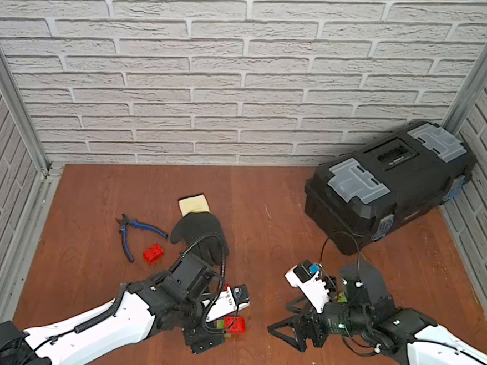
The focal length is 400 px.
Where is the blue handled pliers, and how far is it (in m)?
(125, 223), 1.075 m
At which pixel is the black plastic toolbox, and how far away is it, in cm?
(359, 196), 92.5 cm
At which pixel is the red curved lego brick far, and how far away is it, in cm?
(155, 252), 101.4 cm
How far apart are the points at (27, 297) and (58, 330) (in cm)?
55.4
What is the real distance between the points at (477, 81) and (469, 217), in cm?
34.9
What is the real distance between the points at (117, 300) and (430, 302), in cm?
76.8
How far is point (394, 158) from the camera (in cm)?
100.5
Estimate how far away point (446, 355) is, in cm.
54.6
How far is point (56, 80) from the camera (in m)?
1.048
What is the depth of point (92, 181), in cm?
119.9
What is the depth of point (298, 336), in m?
0.713
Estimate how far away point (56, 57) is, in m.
0.999
